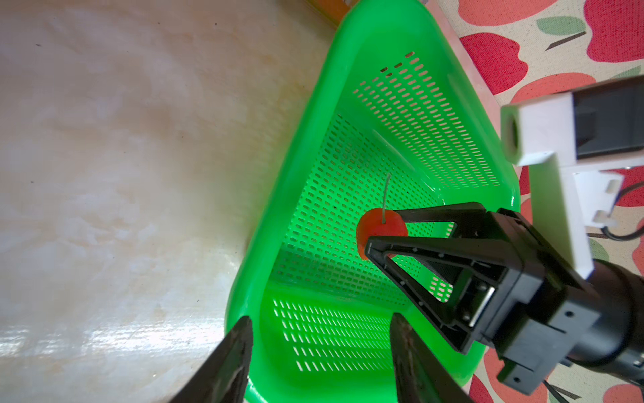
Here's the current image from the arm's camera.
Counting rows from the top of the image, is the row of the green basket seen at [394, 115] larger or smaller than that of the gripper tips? Smaller.
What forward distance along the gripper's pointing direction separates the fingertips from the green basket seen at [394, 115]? 18.8 cm.
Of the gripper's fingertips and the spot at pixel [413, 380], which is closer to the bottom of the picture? The spot at pixel [413, 380].
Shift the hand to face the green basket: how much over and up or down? Right 8.1 cm and up 5.3 cm.
